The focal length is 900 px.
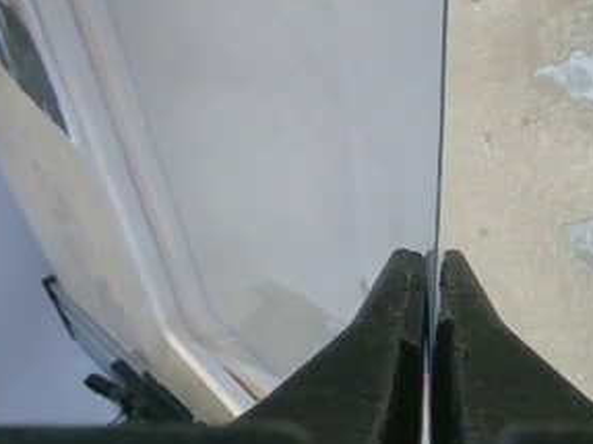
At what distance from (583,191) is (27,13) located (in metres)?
0.346

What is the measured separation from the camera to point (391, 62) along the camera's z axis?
20.1 centimetres

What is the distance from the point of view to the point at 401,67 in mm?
198

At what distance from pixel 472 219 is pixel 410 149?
0.90 inches

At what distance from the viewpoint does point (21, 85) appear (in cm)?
53.5

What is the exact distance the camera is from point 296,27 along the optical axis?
0.231 metres

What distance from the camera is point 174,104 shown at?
0.343 metres

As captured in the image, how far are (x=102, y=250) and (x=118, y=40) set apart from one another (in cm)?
27.3

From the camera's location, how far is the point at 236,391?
416 mm

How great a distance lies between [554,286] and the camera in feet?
0.617

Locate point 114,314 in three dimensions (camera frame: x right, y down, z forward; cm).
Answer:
(-13.2, 6.8, 70.4)

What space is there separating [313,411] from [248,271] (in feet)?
0.936

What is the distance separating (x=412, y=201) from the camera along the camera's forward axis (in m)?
0.225

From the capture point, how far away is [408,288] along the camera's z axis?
0.119 m

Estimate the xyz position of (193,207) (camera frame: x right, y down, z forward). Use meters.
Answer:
(-0.042, -0.007, 0.390)

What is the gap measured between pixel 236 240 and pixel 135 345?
0.365 meters

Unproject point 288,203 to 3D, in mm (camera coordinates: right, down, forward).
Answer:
(-1, -6, 295)
